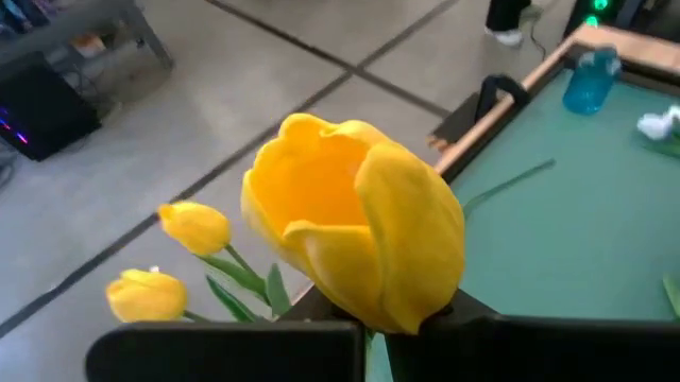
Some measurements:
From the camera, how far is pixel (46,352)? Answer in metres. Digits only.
1.46

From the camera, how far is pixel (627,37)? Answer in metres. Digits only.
0.70

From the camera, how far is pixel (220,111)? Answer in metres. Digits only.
2.24

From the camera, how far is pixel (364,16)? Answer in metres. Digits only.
2.64

